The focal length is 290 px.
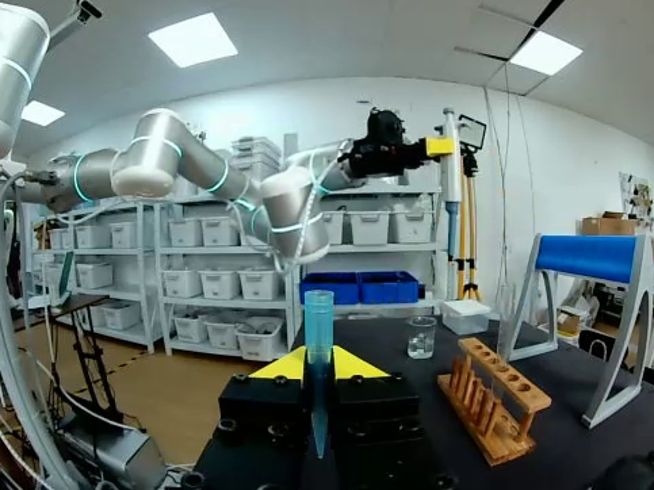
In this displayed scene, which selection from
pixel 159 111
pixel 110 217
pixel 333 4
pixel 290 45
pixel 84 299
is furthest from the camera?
pixel 110 217

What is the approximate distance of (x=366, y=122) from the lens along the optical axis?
253.0 centimetres

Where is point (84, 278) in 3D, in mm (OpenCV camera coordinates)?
(-2547, 349, 2186)

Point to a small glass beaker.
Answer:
(421,336)

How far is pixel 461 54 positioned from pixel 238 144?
6.974 ft

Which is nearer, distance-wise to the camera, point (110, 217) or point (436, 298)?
point (436, 298)

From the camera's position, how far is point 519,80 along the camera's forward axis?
2141mm

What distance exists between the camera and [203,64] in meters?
2.084

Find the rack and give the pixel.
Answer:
(500,397)

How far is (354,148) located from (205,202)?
7.055 feet

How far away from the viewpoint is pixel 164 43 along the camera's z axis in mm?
1594

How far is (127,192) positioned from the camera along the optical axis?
0.482 m

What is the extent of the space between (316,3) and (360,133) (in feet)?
4.276

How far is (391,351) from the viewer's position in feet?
2.072

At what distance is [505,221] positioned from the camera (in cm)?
246.1

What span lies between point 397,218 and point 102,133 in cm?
377.7

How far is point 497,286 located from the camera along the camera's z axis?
2479 mm

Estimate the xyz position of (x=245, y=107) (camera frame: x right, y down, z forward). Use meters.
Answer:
(-0.823, -1.405, 2.596)

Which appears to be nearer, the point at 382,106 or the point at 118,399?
the point at 118,399
